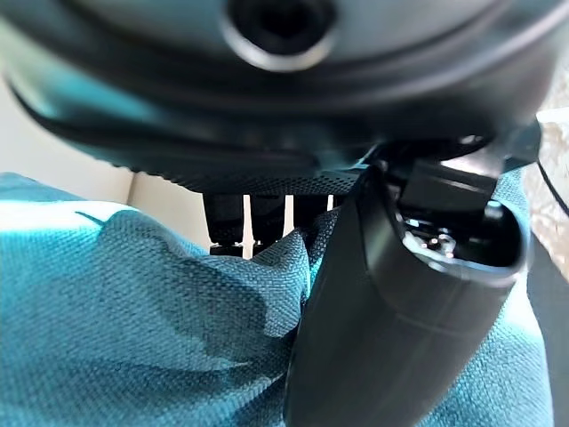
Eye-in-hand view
Q: How far into the scene is the spot at column 68, row 114, counting from the camera? Tell me briefly.
A: About 6.1 cm.
Q: So how far away from us is the spot at column 260, row 176 in this picture? Tell me briefly.
A: Looks like 8.2 cm.
Q: Please determine whether the spot at column 308, row 40 is closer to the camera than the spot at column 427, row 208. Reply YES or NO.
A: YES
Q: Measure how much further back the spot at column 92, row 278 is relative to the spot at column 461, row 140. Tell me briefly.
A: 3.3 cm.
Q: What's the depth of the spot at column 426, row 342 in this frame? Tell me briefly.
A: Depth: 7.9 cm.
